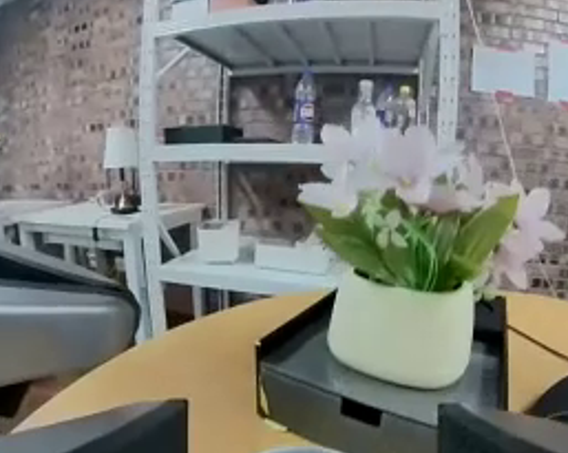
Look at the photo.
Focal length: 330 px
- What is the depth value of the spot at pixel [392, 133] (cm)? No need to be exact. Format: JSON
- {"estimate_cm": 22}
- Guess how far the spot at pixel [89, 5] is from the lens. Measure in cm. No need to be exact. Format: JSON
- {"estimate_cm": 179}
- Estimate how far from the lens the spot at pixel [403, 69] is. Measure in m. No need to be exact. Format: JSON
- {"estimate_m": 1.32}
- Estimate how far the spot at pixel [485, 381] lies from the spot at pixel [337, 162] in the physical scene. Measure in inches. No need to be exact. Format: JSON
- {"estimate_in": 8}
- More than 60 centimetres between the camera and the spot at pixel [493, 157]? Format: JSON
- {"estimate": true}
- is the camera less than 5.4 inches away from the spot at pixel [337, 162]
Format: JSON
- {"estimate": false}
